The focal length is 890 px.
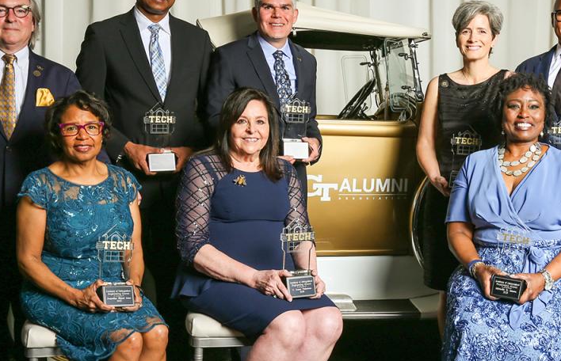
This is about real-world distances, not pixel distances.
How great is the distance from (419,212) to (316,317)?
4.31 feet

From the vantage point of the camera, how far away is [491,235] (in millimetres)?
2879

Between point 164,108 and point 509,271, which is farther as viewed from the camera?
point 164,108

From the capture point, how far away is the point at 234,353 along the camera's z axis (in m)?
3.39

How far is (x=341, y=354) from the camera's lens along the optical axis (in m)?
4.18

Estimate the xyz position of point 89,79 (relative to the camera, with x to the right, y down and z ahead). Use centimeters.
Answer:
(-71, -37, 340)

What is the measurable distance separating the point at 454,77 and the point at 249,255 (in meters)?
1.15

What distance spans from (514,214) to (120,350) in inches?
51.3

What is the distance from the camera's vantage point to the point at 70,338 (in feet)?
8.81

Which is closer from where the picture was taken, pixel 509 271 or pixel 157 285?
pixel 509 271

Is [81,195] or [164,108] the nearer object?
[81,195]

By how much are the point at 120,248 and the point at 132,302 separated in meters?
0.17

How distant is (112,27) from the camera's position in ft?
11.2

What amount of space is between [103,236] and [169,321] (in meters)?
0.87

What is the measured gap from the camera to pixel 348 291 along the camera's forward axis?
4027 mm

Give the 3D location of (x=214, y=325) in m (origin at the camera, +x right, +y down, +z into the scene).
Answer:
(-0.21, 0.45, 2.78)

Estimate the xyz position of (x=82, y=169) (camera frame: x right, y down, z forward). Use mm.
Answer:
(-618, -35, 2846)

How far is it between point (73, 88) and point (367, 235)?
149 centimetres

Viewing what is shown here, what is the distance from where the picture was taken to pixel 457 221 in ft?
9.79

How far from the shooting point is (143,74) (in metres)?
3.40

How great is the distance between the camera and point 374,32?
4242mm
